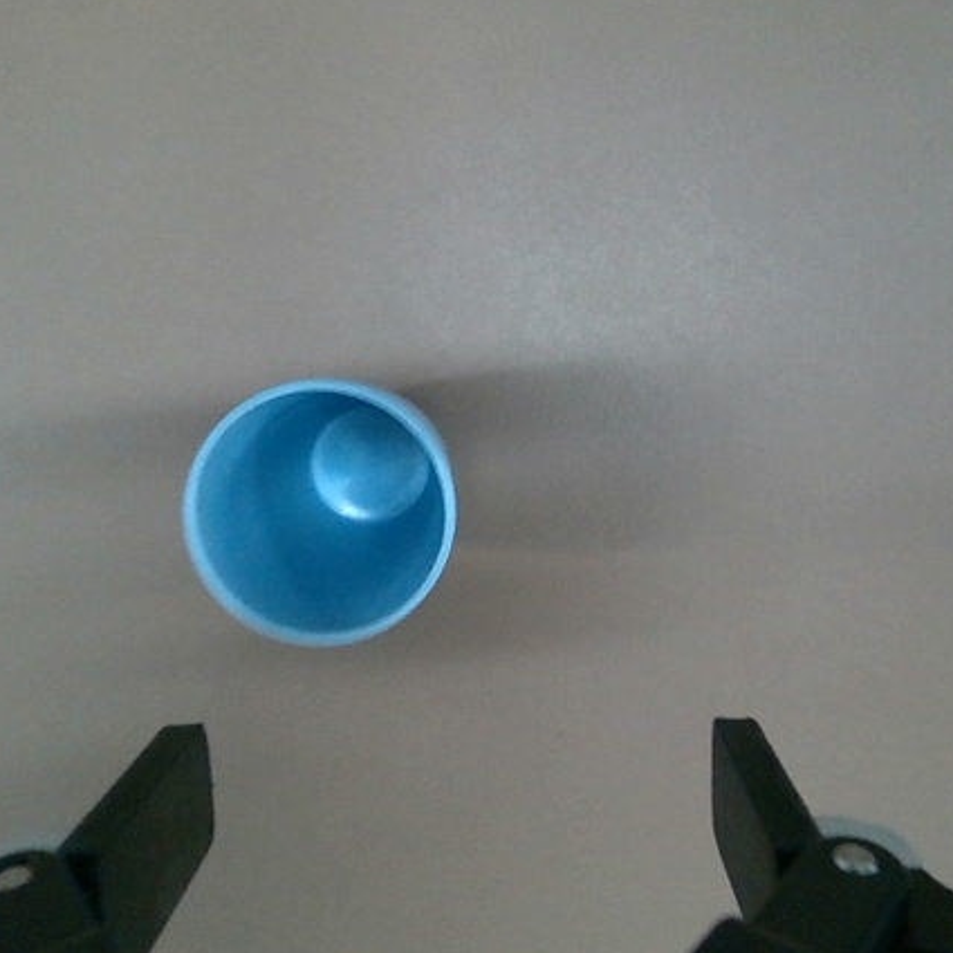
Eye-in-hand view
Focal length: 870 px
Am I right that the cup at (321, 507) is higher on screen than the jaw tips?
yes
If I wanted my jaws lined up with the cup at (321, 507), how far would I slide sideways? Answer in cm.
left 6.8 centimetres
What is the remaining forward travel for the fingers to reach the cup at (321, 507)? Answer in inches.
approx. 7.6 inches
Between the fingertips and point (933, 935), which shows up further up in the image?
the fingertips
